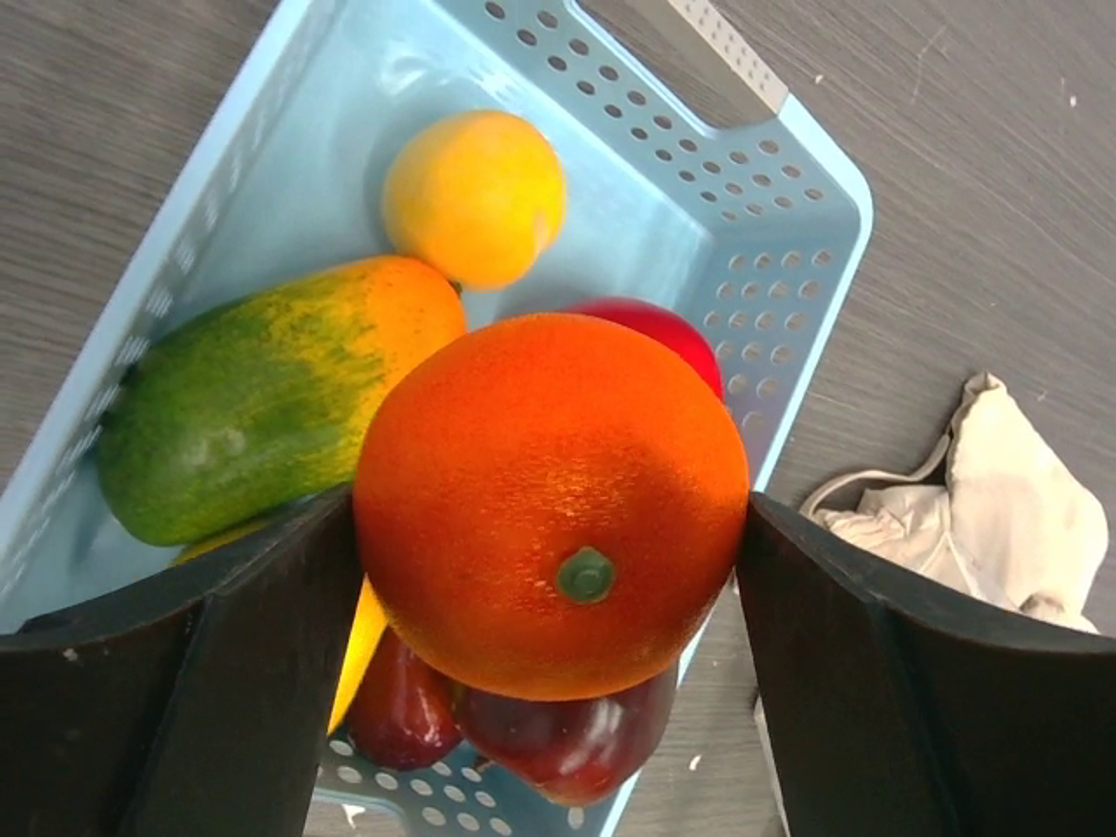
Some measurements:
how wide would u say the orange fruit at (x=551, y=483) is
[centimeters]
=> I'd say 7.1 centimeters.
